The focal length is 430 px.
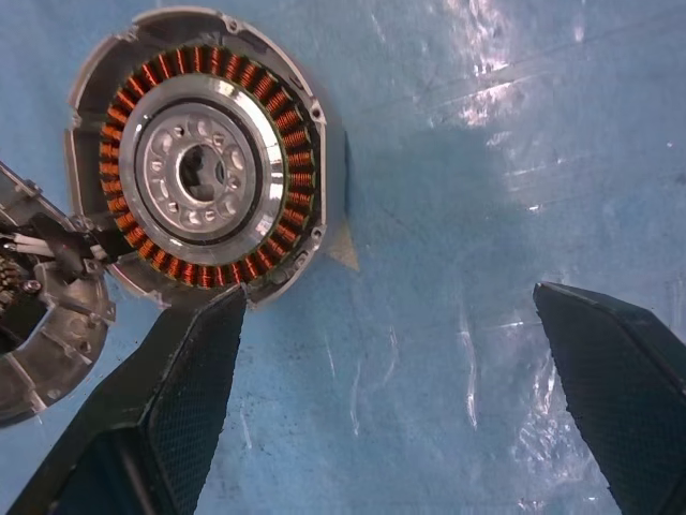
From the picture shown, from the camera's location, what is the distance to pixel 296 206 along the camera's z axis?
132 mm

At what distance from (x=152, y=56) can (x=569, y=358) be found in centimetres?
14.5

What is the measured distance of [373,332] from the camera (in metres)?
0.169

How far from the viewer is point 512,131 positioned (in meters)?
0.137

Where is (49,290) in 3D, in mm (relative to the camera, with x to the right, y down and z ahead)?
(-86, 8, 122)

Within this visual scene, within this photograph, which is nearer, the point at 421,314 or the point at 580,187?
the point at 580,187

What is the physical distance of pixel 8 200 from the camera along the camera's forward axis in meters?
0.126

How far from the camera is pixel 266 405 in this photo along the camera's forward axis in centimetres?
19.3

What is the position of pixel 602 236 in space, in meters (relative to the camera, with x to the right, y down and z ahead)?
(0.086, -0.008, 0.139)

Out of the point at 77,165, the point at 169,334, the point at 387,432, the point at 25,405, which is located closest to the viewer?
the point at 169,334

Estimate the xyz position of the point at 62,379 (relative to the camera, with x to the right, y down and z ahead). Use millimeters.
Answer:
(-84, 36, 126)

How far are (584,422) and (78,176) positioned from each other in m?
0.162

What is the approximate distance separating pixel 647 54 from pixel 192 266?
6.16 inches

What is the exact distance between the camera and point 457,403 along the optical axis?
16.9cm

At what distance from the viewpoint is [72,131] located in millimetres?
137

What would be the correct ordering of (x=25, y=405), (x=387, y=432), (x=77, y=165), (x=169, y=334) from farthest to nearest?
(x=387, y=432) > (x=77, y=165) > (x=25, y=405) > (x=169, y=334)

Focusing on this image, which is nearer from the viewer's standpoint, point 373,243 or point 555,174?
point 555,174

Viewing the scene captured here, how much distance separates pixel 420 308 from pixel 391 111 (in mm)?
73

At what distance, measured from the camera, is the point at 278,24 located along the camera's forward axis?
0.477 feet

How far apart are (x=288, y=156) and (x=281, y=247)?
0.094 ft

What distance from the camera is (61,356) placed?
0.411 ft

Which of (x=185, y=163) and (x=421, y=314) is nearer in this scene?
(x=185, y=163)

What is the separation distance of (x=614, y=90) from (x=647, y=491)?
113mm
